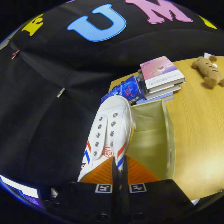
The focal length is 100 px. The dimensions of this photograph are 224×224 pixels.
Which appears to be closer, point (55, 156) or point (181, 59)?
point (181, 59)

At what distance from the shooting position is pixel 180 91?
1.232 feet

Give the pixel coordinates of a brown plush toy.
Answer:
(209,72)

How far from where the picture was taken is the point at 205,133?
22.3 centimetres

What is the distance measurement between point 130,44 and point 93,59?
292 millimetres

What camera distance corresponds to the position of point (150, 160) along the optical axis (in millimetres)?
291

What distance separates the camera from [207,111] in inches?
9.85

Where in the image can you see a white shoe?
(108, 130)

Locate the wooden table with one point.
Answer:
(211, 134)

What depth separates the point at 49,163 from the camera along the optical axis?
0.608m

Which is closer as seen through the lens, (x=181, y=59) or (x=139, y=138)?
(x=139, y=138)

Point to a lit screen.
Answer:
(21, 190)

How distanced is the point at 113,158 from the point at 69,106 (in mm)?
869

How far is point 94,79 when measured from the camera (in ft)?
2.710

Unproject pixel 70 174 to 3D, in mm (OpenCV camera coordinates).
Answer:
(-385, 622, 687)

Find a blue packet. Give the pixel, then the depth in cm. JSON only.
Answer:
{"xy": [125, 90], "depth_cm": 49.9}

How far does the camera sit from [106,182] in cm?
7.5

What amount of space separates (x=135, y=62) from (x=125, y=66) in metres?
0.084

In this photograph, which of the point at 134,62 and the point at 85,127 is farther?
the point at 85,127

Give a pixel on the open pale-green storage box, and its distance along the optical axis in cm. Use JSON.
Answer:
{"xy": [157, 140], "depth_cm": 32.2}

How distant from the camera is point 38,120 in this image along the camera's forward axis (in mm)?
664

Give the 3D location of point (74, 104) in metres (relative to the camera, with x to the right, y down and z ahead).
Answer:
(-0.362, -0.089, 0.929)

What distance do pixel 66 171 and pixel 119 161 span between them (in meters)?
0.861
